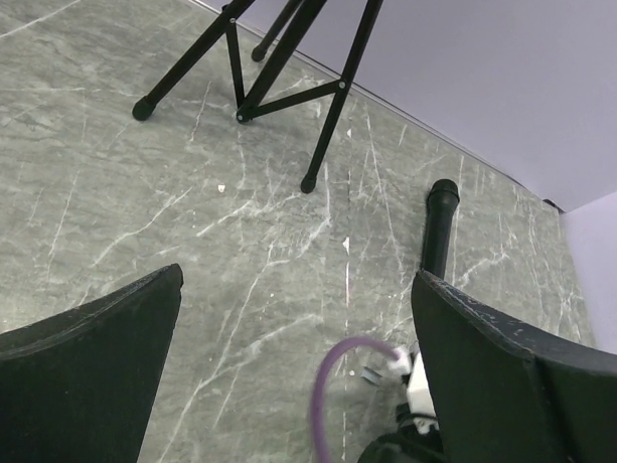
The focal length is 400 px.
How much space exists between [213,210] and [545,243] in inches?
27.78

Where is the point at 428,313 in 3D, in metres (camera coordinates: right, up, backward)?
(0.038, -0.026, -0.126)

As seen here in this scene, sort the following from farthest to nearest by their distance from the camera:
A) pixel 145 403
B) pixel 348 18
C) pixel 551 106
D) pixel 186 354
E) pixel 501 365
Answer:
pixel 551 106, pixel 348 18, pixel 186 354, pixel 145 403, pixel 501 365

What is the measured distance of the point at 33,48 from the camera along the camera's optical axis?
403 millimetres

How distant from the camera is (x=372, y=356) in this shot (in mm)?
470

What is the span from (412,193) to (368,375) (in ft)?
1.015

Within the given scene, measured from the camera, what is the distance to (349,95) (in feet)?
2.155

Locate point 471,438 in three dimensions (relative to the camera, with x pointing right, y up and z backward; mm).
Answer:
(39, -49, -93)

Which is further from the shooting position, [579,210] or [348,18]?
[579,210]

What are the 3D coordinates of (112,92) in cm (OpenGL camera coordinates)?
(-21.6, 15.3, -43.0)

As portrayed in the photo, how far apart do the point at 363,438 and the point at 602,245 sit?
741mm

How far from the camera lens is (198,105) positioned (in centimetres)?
48.6

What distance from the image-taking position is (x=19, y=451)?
2.81 inches

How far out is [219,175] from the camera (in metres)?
0.460

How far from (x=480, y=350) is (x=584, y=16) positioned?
667mm

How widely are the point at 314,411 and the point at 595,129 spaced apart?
71.6cm

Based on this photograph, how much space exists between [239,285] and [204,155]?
0.522ft

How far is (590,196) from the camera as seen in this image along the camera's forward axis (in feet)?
2.890

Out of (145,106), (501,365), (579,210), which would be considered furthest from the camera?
(579,210)

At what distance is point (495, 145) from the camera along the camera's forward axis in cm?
78.1

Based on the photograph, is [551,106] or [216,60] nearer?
[216,60]

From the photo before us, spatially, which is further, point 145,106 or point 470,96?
point 470,96

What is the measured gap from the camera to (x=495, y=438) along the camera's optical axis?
80 millimetres
